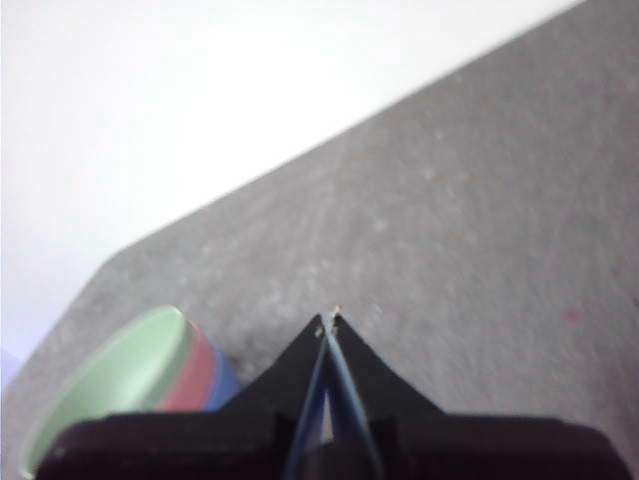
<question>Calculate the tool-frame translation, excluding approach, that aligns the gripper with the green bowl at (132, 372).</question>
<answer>It's 183 mm to the left and 199 mm down.</answer>
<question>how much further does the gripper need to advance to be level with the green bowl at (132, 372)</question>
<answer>236 mm or so.</answer>
